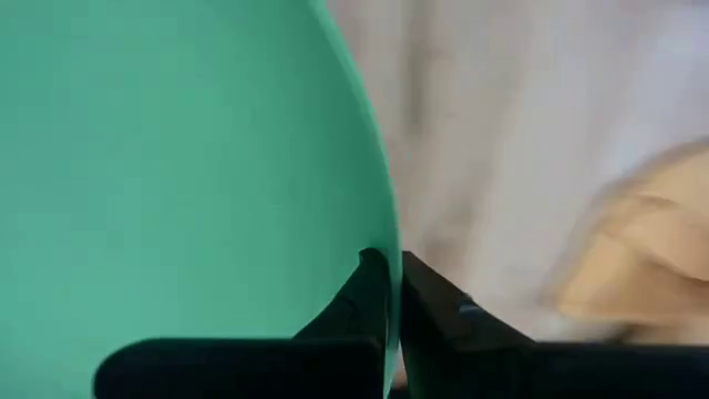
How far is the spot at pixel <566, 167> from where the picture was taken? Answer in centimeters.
Approximately 27.0 cm.
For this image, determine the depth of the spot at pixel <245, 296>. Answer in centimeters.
Depth: 14.6 cm.
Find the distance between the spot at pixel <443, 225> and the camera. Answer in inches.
It's roughly 10.1 in from the lens.
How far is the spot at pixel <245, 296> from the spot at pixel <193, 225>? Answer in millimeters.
roughly 35 mm
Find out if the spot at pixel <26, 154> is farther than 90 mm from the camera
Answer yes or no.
yes
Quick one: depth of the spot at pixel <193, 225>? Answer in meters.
I'd estimate 0.143 m.
